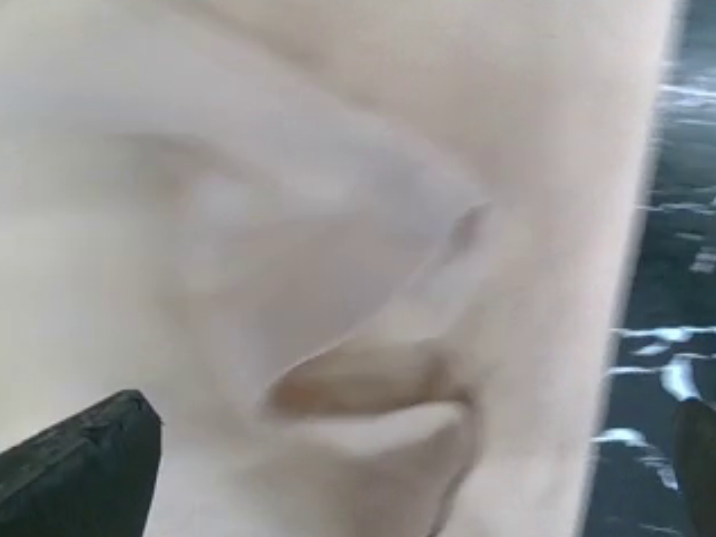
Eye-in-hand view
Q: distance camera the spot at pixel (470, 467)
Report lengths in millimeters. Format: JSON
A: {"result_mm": 234}
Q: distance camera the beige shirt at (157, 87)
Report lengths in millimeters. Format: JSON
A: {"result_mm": 208}
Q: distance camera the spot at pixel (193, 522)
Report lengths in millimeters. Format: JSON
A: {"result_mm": 259}
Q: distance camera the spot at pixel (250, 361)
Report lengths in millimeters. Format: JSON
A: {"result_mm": 234}
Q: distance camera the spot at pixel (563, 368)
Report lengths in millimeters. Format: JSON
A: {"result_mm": 222}
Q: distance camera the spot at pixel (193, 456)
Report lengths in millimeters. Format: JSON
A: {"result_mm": 248}
